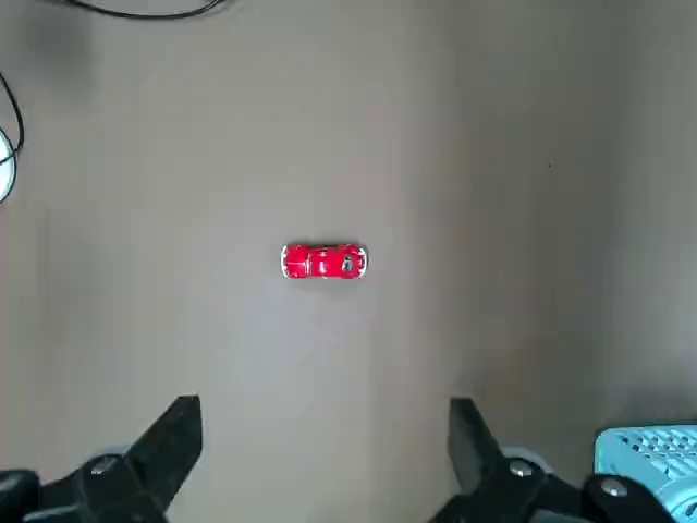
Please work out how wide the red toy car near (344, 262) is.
1.7 in.
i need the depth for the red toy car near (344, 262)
22.4 in.
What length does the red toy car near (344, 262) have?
4.7 in.
